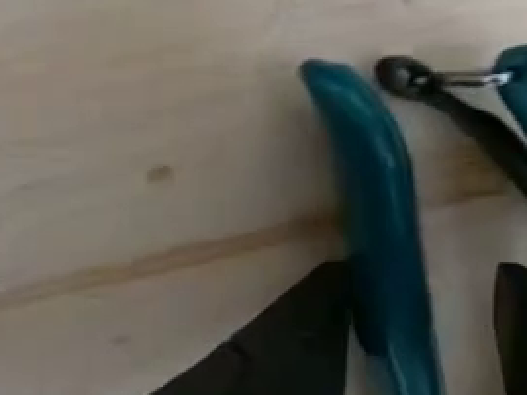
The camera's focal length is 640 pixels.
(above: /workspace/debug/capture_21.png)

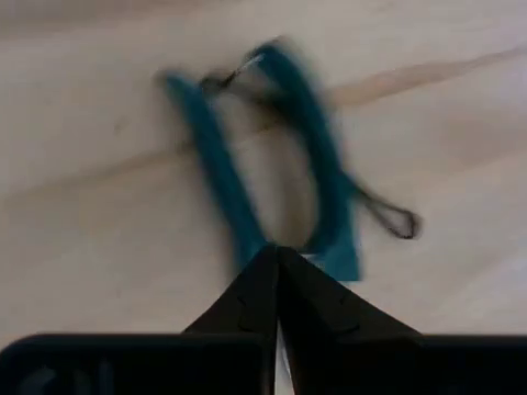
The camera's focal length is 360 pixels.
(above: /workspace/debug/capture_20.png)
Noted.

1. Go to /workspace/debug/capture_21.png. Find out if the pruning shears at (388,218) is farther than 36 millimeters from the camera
yes
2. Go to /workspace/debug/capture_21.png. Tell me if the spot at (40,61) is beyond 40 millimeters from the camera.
yes
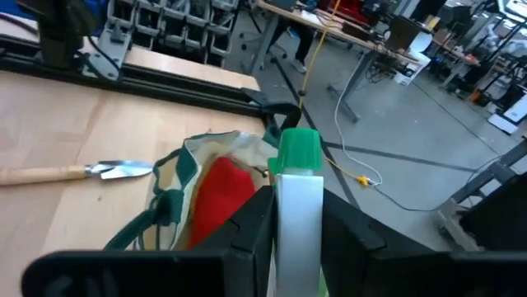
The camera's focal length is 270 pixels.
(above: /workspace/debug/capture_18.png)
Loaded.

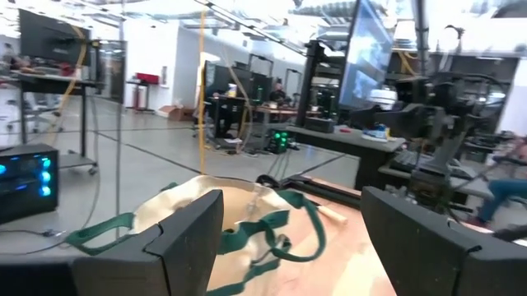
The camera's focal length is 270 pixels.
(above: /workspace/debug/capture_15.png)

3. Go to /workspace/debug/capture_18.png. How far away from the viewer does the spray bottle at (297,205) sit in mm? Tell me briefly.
Close to 88 millimeters.
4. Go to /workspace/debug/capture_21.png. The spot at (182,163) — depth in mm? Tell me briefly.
88 millimeters, roughly.
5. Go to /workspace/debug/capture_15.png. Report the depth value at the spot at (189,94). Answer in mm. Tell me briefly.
Maybe 6004 millimeters.
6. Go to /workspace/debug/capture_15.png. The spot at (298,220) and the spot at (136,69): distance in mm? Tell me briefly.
Approximately 6249 millimeters.
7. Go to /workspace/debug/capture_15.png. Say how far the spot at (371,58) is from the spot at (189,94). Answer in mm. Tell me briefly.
~5329 millimeters
